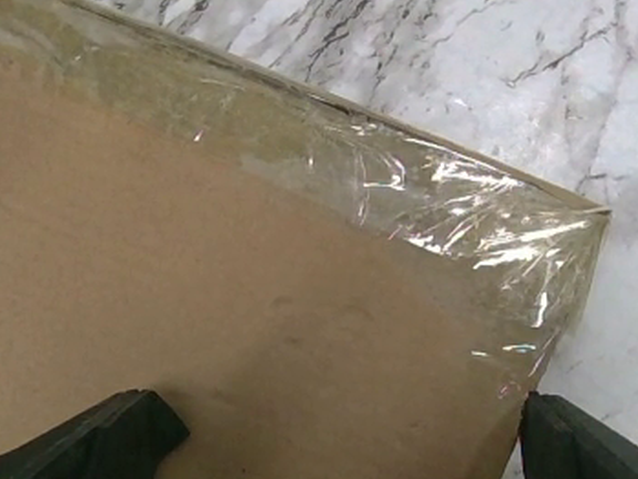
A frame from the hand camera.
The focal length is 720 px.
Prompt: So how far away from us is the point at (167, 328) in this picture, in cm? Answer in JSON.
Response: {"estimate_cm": 15.6}

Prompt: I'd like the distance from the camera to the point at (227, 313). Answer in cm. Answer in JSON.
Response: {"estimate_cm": 15.5}

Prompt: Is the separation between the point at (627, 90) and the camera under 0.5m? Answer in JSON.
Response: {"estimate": true}

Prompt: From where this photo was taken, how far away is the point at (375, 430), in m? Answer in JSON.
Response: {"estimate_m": 0.145}

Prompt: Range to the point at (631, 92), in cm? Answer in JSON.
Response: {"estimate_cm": 21.9}

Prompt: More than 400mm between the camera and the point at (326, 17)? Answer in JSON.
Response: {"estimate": false}

